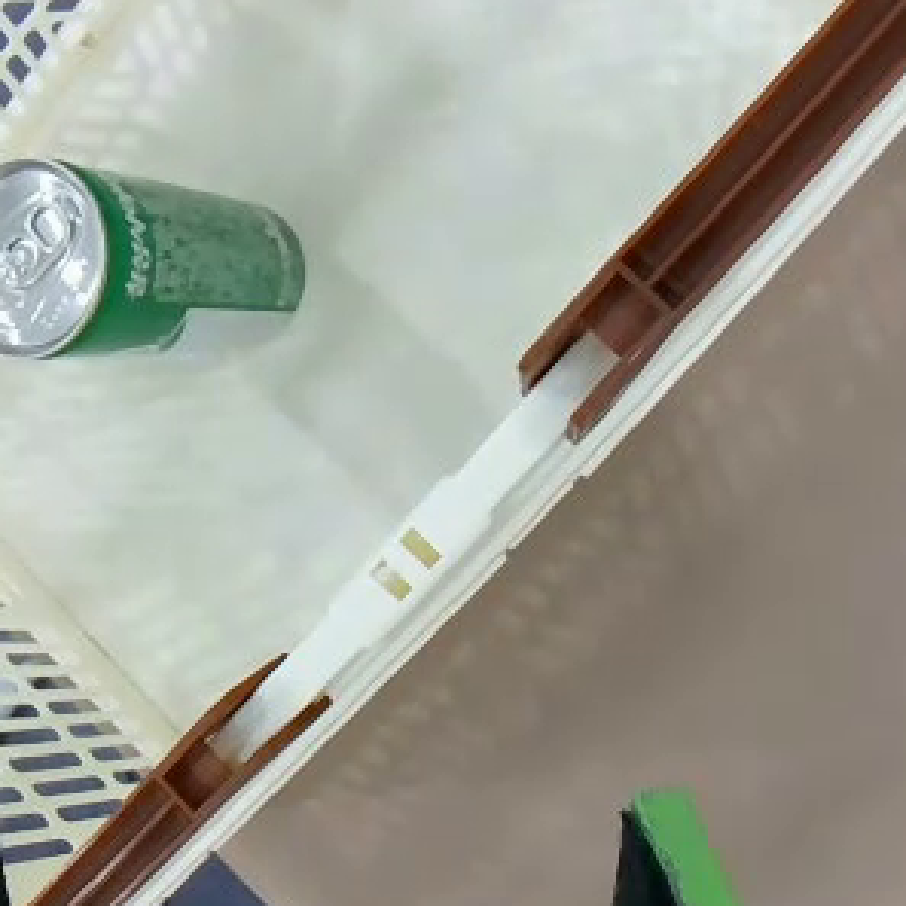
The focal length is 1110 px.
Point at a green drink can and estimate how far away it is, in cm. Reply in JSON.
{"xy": [68, 260], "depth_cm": 26.5}
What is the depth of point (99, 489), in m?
0.42
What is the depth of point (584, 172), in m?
0.34
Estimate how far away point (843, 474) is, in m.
0.33
